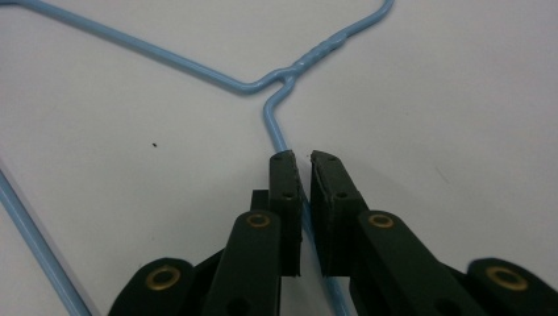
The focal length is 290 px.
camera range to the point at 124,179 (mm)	111
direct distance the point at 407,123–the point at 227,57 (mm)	84
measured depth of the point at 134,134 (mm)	117
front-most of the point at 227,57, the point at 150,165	point at 150,165
